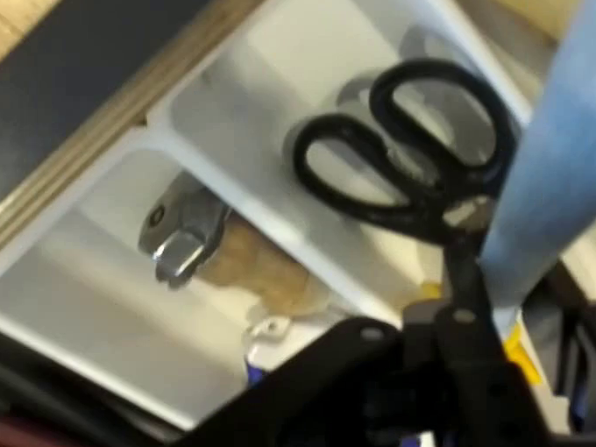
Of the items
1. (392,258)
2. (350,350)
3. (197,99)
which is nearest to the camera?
(350,350)

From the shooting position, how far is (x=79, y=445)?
12.20 inches

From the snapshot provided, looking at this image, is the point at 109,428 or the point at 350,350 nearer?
the point at 350,350

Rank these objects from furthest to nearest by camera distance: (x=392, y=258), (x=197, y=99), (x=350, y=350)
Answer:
(x=392, y=258) → (x=197, y=99) → (x=350, y=350)

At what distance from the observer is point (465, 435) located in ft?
0.285

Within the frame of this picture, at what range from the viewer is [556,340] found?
0.433 feet

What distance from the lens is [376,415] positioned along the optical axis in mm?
120

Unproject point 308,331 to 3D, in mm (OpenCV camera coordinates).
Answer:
(5, 49, 293)

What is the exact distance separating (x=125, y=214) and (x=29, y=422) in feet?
0.351

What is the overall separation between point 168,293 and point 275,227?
0.081 meters

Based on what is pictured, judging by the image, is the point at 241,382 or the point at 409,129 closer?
the point at 409,129

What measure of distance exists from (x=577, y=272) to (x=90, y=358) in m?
0.231

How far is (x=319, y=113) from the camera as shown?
10.27 inches

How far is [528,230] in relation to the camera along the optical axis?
0.132m

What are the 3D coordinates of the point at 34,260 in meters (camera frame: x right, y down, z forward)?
(-0.104, 0.015, 0.274)

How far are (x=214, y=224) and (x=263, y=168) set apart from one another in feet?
0.094

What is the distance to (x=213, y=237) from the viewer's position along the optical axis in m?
0.256

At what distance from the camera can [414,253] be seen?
1.013 ft

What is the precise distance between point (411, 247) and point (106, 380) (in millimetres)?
146

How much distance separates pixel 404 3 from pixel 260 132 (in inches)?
2.97

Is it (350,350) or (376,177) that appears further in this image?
(376,177)

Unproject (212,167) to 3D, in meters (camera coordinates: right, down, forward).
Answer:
(-0.029, -0.019, 0.229)

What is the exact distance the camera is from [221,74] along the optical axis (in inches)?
9.65
